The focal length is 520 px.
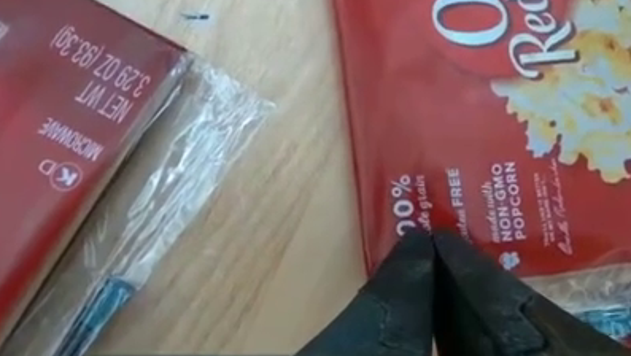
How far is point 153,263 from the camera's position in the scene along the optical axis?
0.397 ft

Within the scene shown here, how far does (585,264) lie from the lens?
0.346ft

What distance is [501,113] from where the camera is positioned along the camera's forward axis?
0.11m

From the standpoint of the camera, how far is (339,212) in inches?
4.99

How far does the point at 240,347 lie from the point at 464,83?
0.257ft

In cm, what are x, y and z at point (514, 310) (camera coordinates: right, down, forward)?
(2.7, 1.8, 6.6)

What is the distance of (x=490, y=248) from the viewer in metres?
0.10

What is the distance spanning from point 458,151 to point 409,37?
0.091 ft

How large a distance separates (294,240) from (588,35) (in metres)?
0.08

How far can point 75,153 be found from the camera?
0.351ft

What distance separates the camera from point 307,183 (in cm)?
12.6

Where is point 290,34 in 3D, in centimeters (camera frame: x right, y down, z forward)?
(-0.6, -3.6, 12.9)

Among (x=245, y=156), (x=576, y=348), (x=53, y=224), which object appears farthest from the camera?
(x=245, y=156)

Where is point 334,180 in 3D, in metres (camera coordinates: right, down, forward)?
(0.005, 0.001, 0.127)

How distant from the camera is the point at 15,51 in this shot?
0.361 feet

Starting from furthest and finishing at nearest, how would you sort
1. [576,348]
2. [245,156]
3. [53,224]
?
[245,156], [53,224], [576,348]

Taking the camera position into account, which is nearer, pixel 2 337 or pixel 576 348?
pixel 576 348

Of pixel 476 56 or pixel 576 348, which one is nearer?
pixel 576 348

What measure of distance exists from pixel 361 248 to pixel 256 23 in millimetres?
61

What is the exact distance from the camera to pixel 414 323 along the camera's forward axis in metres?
0.07

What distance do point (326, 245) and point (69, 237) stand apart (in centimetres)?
5.4
